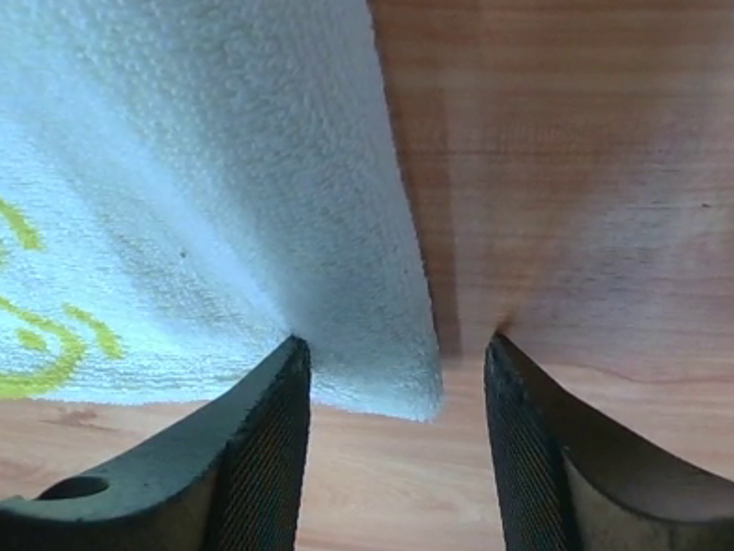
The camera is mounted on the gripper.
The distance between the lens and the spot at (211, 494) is 76 millimetres.
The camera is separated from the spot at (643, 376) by 144 millimetres.
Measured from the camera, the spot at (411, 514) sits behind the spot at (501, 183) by 112 millimetres.
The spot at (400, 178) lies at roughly 114 millimetres from the camera.
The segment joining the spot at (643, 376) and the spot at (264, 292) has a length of 77 millimetres.
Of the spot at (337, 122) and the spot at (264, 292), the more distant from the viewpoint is the spot at (264, 292).
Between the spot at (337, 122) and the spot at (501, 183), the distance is 28 millimetres.
